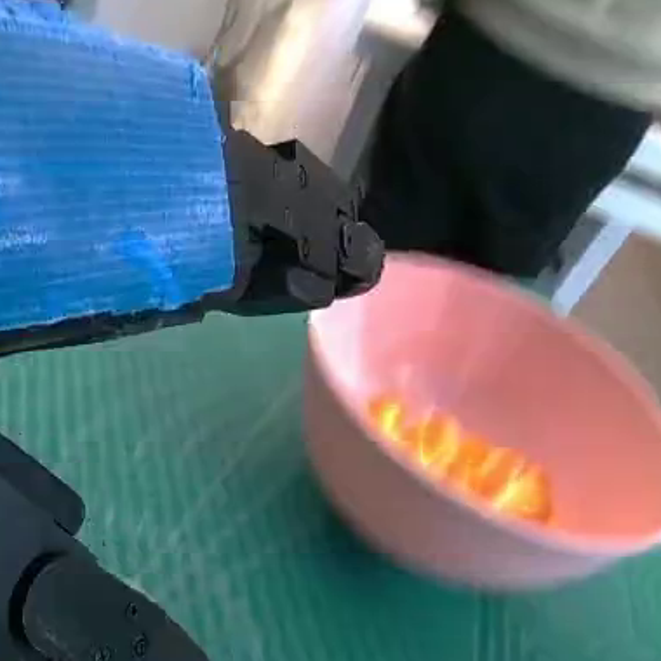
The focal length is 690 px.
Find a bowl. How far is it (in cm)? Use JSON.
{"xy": [447, 336], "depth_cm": 41.5}
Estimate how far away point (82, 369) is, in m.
0.390
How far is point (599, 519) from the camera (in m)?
0.337
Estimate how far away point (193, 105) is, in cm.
7.8
